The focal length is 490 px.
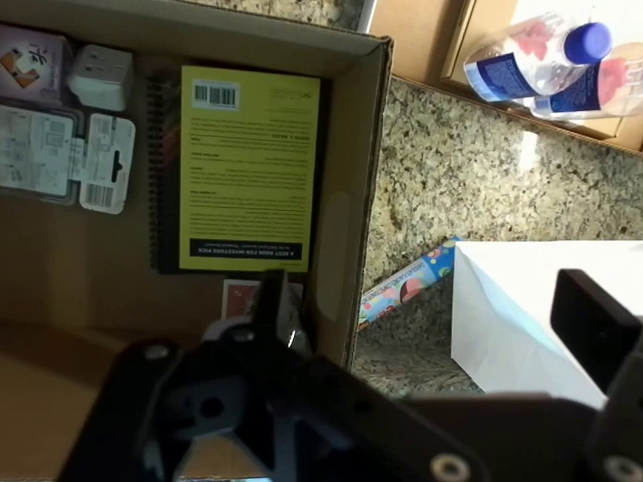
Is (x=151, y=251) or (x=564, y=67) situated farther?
(x=151, y=251)

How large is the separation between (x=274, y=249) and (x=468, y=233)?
0.826ft

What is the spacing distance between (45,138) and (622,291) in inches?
22.12

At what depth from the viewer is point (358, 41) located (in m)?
0.307

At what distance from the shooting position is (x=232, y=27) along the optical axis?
1.011 feet

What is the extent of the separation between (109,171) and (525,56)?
1.365 feet

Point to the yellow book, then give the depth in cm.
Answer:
(248, 167), 51.6 cm

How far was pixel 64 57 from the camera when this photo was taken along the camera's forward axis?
456mm

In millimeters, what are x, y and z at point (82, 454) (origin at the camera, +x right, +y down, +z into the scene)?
(-39, 35, 81)

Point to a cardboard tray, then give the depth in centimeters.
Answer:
[415,34], 55.2 centimeters

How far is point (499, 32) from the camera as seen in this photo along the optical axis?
1.692 ft

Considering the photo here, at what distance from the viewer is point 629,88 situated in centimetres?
42.4

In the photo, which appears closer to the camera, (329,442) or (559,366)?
(329,442)

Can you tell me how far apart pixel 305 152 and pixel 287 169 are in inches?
1.03

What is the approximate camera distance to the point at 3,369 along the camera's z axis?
0.462m

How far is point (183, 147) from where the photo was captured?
1.652 ft

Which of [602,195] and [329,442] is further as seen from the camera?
[602,195]

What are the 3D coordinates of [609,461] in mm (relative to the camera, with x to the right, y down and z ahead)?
(41, 32, 69)

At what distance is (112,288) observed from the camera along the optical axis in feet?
1.851
